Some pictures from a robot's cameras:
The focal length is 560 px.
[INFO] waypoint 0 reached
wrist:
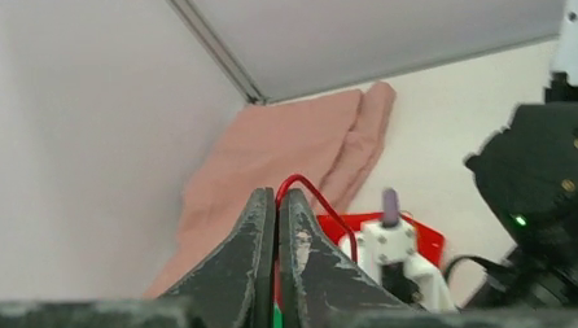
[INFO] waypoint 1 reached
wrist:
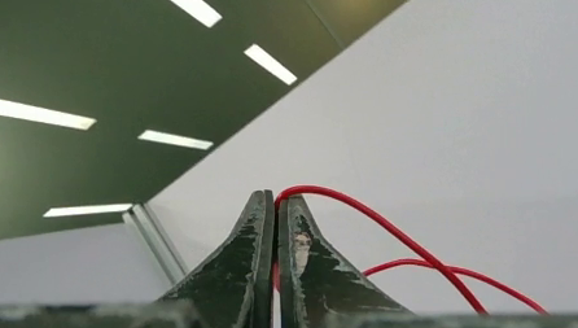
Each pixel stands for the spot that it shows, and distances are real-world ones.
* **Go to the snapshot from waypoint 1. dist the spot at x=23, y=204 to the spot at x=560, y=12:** 70.9 in
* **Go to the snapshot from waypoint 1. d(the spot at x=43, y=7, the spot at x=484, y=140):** 66.4 in
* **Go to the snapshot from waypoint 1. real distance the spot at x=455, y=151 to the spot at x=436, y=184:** 2.0 in
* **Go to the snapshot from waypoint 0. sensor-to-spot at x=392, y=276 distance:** 10.5 in
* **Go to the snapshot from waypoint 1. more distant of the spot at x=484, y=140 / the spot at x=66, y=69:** the spot at x=66, y=69
